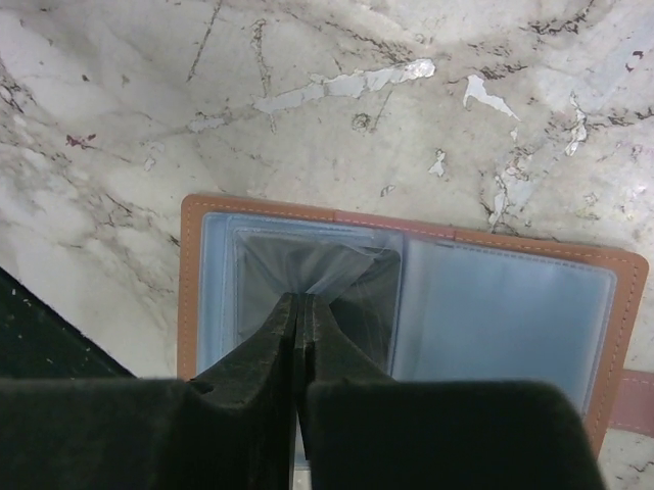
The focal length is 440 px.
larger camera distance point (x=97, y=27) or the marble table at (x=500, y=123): point (x=97, y=27)
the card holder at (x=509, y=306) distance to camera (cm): 15.1
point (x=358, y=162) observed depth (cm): 15.5
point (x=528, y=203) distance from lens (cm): 14.5
